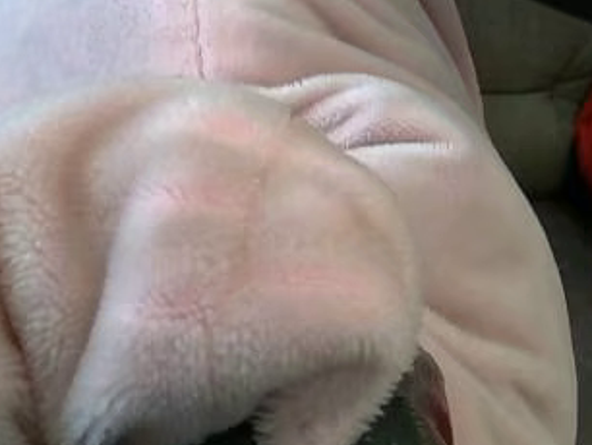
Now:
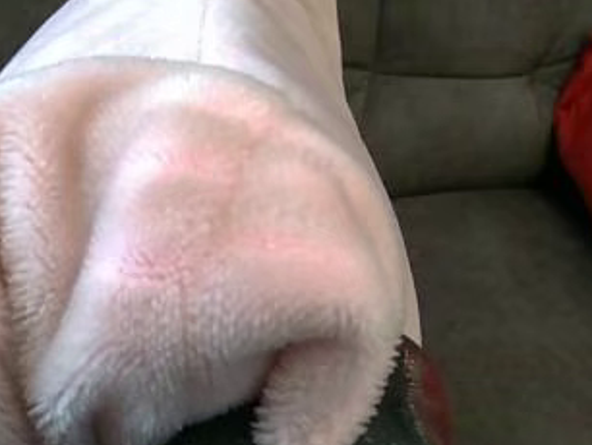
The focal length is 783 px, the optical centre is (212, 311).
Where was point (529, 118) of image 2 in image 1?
[549, 133]
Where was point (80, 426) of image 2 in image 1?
moved
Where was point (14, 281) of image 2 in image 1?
moved
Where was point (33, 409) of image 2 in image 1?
moved
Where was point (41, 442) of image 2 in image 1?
on the gripper
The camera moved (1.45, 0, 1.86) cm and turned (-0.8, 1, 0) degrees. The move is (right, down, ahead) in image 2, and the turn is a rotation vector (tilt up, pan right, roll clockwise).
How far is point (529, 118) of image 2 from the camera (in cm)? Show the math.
Same point in image 1: (549, 133)
Lens distortion: small
Corrected for the turn = (549, 133) rotated by (0.8, -1, 0) degrees = (534, 123)
Disparity in x = 534 - 529 = 5 px, too small to triangulate
Estimated depth ≈ 83.6 cm
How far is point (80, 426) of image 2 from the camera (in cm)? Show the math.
Same point in image 1: it moved, so can't triangulate
Estimated depth ≈ 6.5 cm
